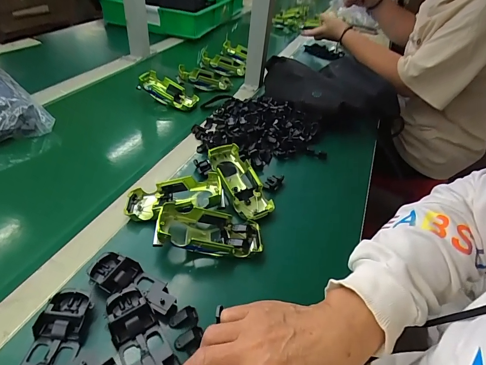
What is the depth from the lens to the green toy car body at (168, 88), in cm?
70.4
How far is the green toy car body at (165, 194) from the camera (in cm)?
43.1
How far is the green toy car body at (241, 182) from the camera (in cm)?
47.9
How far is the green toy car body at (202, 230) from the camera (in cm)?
39.0
